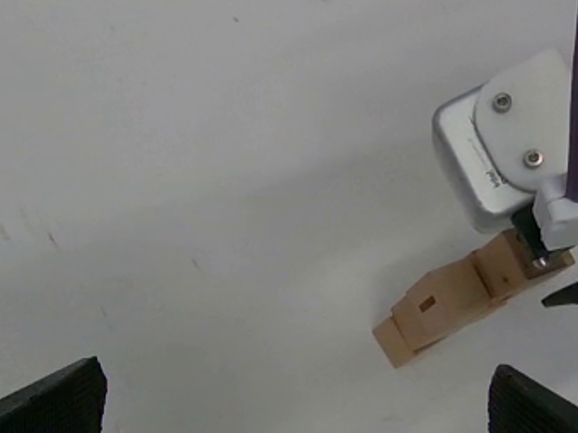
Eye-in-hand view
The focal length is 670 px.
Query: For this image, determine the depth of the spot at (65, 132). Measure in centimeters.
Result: Estimated at 44.4cm.
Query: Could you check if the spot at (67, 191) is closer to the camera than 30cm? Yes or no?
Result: no
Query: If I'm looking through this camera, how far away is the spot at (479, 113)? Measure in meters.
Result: It's roughly 0.209m from the lens.
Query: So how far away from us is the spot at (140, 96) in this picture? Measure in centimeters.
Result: About 47.2cm from the camera.
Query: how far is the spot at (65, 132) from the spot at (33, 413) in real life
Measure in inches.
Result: Close to 14.0in.
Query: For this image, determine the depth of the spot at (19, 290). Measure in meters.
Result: It's about 0.387m away.
